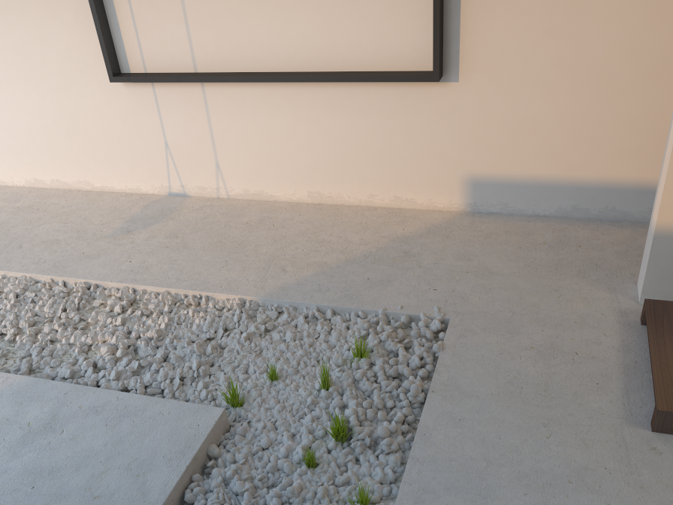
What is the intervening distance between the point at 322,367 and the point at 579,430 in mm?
951

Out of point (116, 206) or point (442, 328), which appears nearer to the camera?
point (442, 328)

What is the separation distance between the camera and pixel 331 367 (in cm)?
271

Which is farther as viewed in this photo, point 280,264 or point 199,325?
point 280,264

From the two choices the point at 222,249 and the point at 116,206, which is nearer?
the point at 222,249

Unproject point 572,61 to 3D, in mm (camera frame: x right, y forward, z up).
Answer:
(1137, 3324, 909)

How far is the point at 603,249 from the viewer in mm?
3359

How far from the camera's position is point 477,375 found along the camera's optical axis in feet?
8.45

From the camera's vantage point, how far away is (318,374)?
2.68 m

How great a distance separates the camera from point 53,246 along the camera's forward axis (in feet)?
12.8

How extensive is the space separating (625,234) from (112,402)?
8.63 feet

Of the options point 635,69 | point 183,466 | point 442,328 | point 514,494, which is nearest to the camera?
point 514,494

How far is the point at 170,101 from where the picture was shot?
4.10m

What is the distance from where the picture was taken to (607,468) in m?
2.11

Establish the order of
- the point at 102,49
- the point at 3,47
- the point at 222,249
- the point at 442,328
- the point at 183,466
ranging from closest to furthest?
1. the point at 183,466
2. the point at 442,328
3. the point at 222,249
4. the point at 102,49
5. the point at 3,47

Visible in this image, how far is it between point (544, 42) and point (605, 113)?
1.52ft

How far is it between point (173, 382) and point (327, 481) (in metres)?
0.85

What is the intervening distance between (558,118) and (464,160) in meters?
0.52

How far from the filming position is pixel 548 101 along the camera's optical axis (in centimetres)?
344

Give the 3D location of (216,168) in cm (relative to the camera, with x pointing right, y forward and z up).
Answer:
(-75, 422, 52)

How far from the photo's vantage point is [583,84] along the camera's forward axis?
335cm

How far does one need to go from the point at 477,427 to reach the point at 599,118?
1.86 m

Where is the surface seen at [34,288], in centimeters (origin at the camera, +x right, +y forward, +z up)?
(-164, 357, -20)
